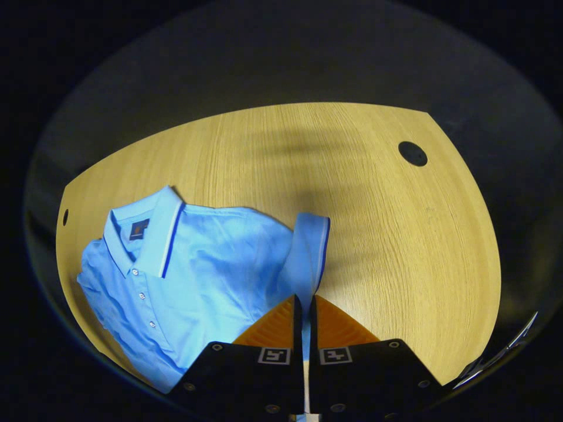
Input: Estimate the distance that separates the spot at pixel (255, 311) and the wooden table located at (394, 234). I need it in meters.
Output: About 0.171 m.
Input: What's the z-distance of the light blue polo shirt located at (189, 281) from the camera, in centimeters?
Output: About 17.3 cm.
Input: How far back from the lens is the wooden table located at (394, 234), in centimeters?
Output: About 17.7 cm.
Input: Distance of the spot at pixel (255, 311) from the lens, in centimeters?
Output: About 15.6 cm.
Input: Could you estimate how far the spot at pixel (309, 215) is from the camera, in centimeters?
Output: About 18.6 cm.
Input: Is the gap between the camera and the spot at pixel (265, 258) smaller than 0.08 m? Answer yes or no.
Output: No.
